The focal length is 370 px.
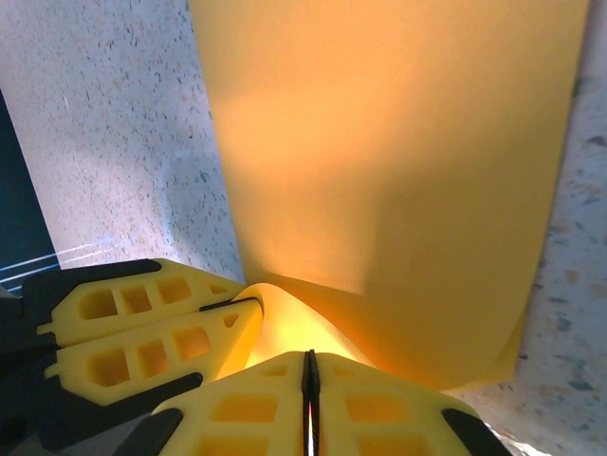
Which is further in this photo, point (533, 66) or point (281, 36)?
point (281, 36)

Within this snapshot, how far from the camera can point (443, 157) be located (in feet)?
0.236

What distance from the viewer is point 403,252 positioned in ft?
0.280

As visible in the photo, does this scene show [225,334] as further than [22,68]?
No

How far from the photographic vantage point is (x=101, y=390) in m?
0.096

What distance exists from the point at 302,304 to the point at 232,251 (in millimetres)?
42

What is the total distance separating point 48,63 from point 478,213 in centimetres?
32.3

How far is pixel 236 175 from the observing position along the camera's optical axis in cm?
12.7

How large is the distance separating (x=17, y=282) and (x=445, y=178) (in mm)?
711

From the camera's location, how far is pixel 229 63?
11.3cm

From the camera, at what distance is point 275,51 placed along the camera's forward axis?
0.097m

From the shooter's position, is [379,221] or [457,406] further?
[379,221]

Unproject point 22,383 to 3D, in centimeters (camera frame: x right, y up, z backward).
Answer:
(-7.1, -3.8, -9.3)

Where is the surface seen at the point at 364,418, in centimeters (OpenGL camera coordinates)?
(1.1, -3.6, -7.1)

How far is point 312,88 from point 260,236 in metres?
0.054

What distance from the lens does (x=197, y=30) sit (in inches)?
4.72

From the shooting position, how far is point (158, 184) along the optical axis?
0.182 metres

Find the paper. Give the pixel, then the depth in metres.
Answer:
[398,142], 0.078 metres
